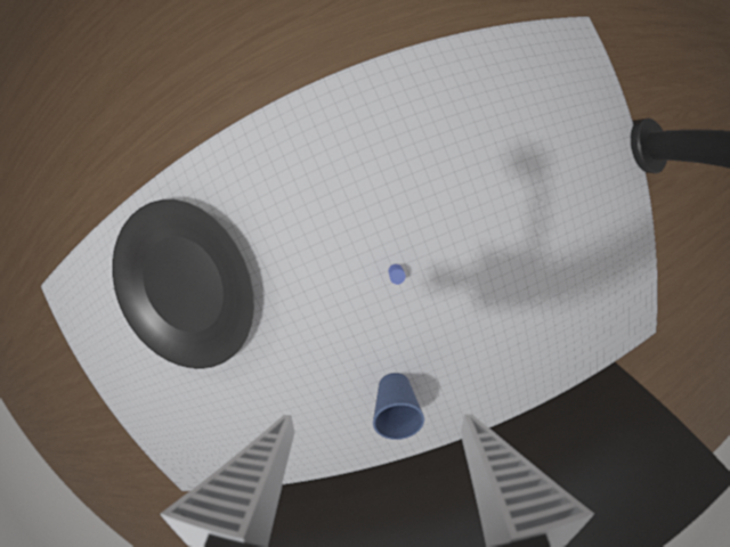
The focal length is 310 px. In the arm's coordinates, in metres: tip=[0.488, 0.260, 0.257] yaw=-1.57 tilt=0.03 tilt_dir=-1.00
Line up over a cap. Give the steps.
Cap: pixel (396, 274)
Where the gripper would land: (371, 270)
Error right in the picture ≈ 0.029 m
Error up in the picture ≈ 0.003 m
Picture right, in the arm's axes = (cos(yaw), sin(yaw)) = (cos(-1.57), sin(-1.57)) = (0.001, -1.000)
Picture up, in the arm's axes = (-sin(yaw), cos(yaw)) = (1.000, 0.001)
Move = error right × picture right + error up × picture up = 0.029 × (0.001, -1.000) + 0.003 × (1.000, 0.001) = (0.003, -0.029) m
New position = tip + move = (0.488, 0.260) + (0.003, -0.029) = (0.491, 0.231) m
Distance to move = √(0.003² + (-0.029)²) = 0.029 m
Lined up before the move (within 0.02 m)? 0.029 ≥ 0.02, so no
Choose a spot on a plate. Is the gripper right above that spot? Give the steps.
Plate: pixel (183, 284)
Where the gripper would land: (371, 270)
Error right in the picture ≈ -0.264 m
Error up in the picture ≈ -0.015 m
Picture right, in the arm's axes = (cos(yaw), sin(yaw)) = (cos(-1.57), sin(-1.57)) = (0.001, -1.000)
Picture up, in the arm's axes = (-sin(yaw), cos(yaw)) = (1.000, 0.001)
Move = error right × picture right + error up × picture up = -0.264 × (0.001, -1.000) + (-0.015) × (1.000, 0.001) = (-0.015, 0.264) m
New position = tip + move = (0.488, 0.260) + (-0.015, 0.264) = (0.473, 0.524) m
Distance to move = √((-0.015)² + 0.264²) = 0.264 m
Lined up (within 0.02 m)? 0.264 ≥ 0.02, so no
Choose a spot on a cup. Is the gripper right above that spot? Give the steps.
Cup: pixel (397, 416)
Where the gripper would land: (371, 270)
Error right in the picture ≈ 0.035 m
Error up in the picture ≈ -0.197 m
Picture right, in the arm's axes = (cos(yaw), sin(yaw)) = (cos(-1.57), sin(-1.57)) = (0.001, -1.000)
Picture up, in the arm's axes = (-sin(yaw), cos(yaw)) = (1.000, 0.001)
Move = error right × picture right + error up × picture up = 0.035 × (0.001, -1.000) + (-0.197) × (1.000, 0.001) = (-0.197, -0.035) m
New position = tip + move = (0.488, 0.260) + (-0.197, -0.035) = (0.291, 0.225) m
Distance to move = √((-0.197)² + (-0.035)²) = 0.200 m
Lined up (within 0.02 m)? 0.200 ≥ 0.02, so no
